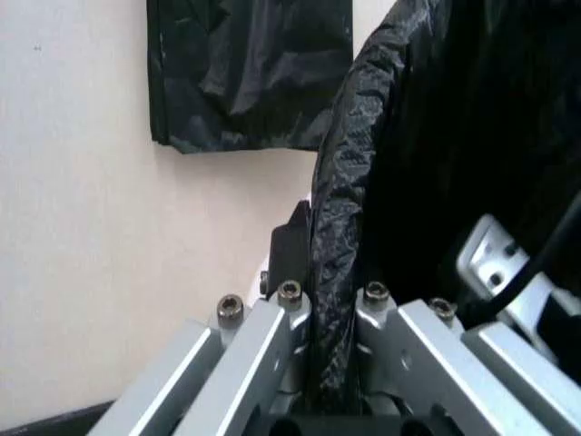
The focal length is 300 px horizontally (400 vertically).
Input: The spot at pixel (71, 369) and the spot at pixel (24, 126): which of them is farther from the lens?
Output: The spot at pixel (71, 369)
Input: Checking: how far is the spot at pixel (111, 233) from my camera right now (cm)?
Output: 47.3 cm
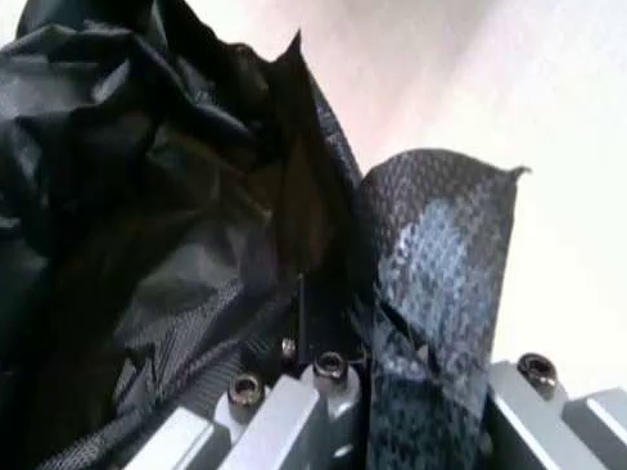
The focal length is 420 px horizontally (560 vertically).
Input: Checking: how far is the spot at pixel (609, 43) from my camera right now (cm)?
Output: 34.8 cm
